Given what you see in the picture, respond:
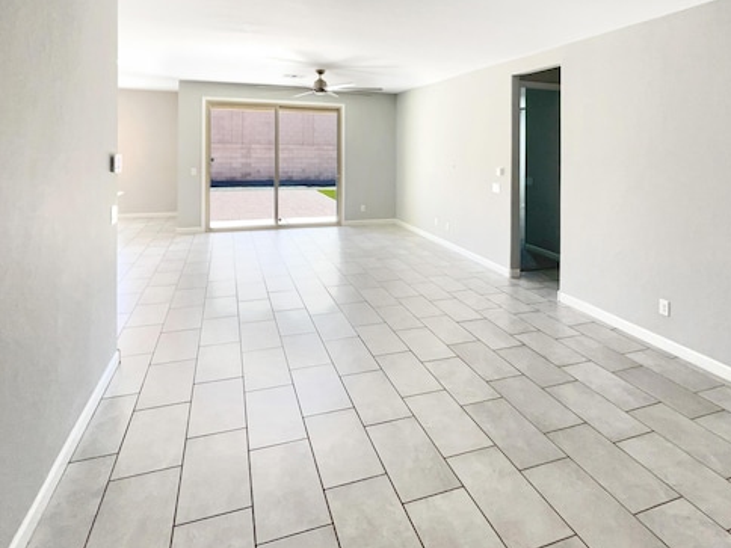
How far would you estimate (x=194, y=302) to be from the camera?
4969 millimetres

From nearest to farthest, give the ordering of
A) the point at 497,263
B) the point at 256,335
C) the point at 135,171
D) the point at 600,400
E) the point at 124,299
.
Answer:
the point at 600,400 < the point at 256,335 < the point at 124,299 < the point at 497,263 < the point at 135,171

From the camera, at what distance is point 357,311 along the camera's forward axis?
4.64 meters

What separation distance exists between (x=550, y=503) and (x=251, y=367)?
2.15 metres

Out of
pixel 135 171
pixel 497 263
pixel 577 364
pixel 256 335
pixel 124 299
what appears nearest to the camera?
pixel 577 364

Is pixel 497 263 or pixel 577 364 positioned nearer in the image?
pixel 577 364

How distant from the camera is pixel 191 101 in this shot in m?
8.61

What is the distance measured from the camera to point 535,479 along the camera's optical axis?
212 centimetres

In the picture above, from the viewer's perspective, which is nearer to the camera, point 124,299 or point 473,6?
point 473,6

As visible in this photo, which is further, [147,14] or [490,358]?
[147,14]

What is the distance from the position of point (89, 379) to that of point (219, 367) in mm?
808

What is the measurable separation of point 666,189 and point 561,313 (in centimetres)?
146

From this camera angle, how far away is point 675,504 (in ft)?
6.25

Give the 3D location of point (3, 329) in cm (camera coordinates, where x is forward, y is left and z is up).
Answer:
(173, 117, -18)

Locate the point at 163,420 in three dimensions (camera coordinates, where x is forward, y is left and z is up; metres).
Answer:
(2.77, 1.07, -0.79)

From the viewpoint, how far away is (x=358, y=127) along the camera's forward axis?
9651 millimetres

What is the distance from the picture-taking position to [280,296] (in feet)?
17.0

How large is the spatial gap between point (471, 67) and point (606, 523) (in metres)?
5.70

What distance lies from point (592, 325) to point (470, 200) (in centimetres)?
309

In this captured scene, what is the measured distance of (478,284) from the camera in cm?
556

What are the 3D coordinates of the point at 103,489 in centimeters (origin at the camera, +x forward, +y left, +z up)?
(218, 109, -91)

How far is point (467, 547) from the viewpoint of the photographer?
69.0 inches

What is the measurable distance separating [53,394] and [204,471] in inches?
27.8
